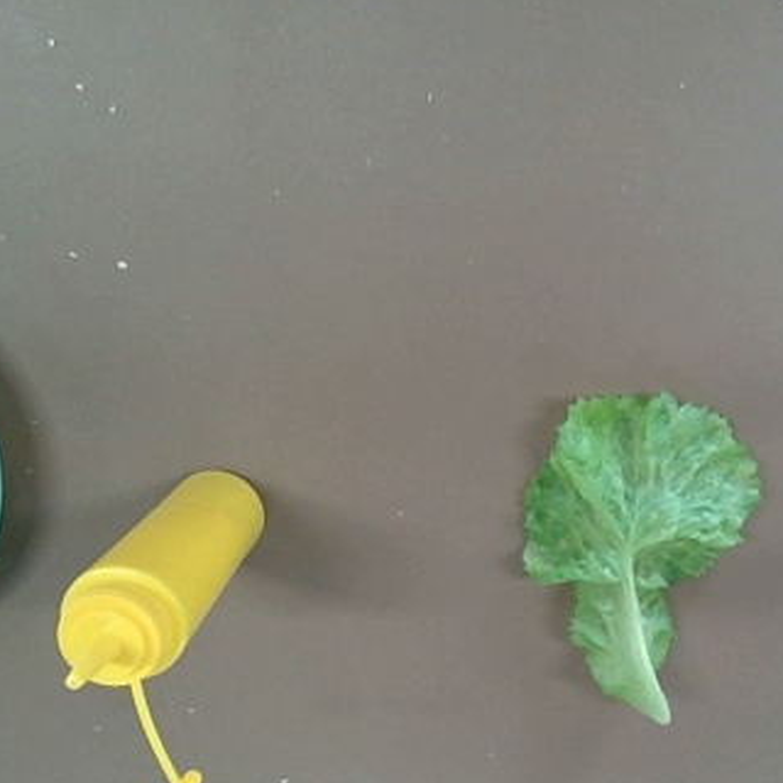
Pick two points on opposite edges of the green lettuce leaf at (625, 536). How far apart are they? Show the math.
Actual span: about 13.7 cm
Edges: (581, 646), (681, 401)
Span in pixels = sqrt((681 - 581)^2 + (646 - 401)^2) = 265 px
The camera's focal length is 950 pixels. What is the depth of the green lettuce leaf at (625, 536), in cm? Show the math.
Depth = focal length * actual span / span in pixels = 950 * 13.7 / 265 = 49.1 cm
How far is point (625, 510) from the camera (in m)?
0.473
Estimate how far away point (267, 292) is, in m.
0.451
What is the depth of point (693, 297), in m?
0.458
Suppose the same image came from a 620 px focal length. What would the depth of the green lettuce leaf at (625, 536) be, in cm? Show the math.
Depth = focal length * actual span / span in pixels = 620 * 13.7 / 265 = 32.1 cm
